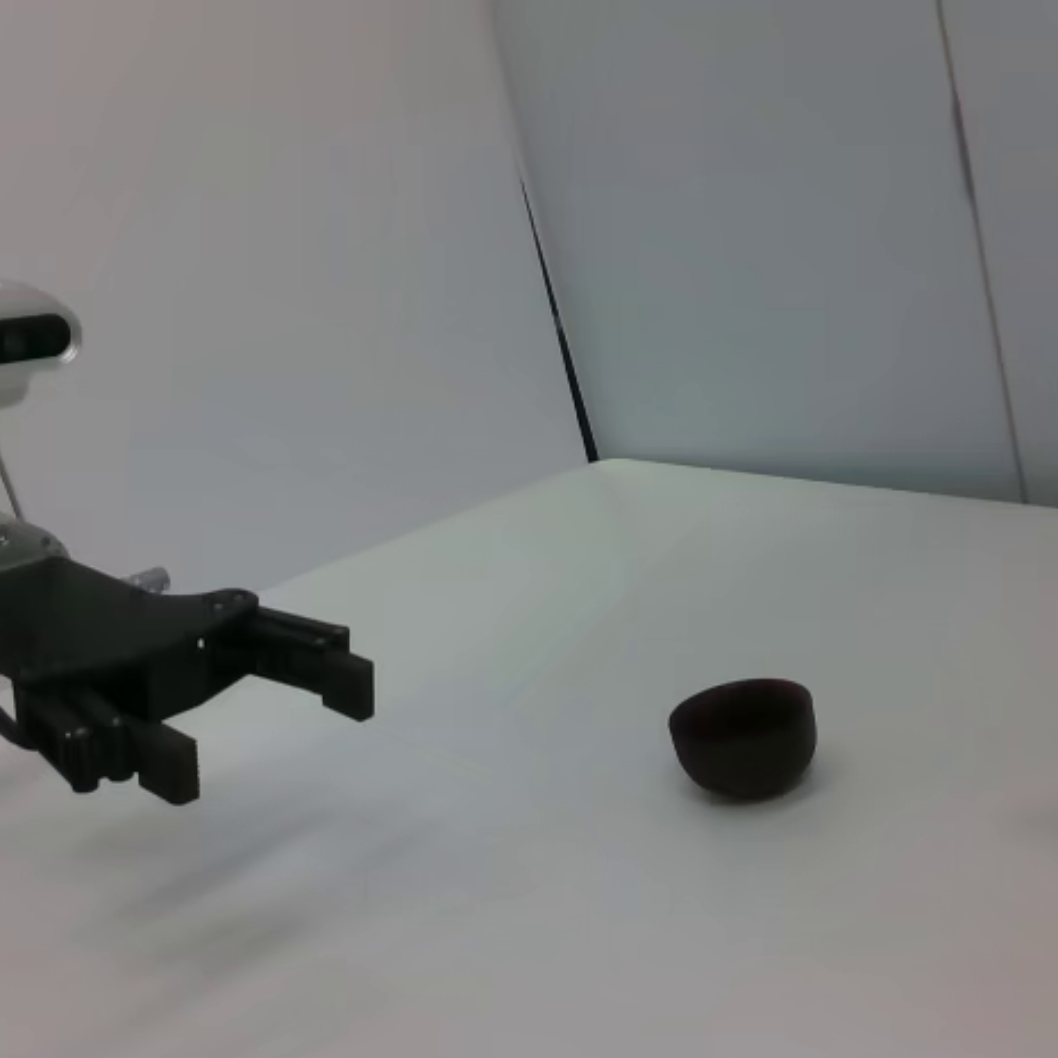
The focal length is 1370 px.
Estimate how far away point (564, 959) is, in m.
0.418
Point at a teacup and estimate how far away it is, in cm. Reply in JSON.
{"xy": [745, 739], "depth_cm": 47.0}
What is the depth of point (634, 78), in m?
0.837
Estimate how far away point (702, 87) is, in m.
0.793
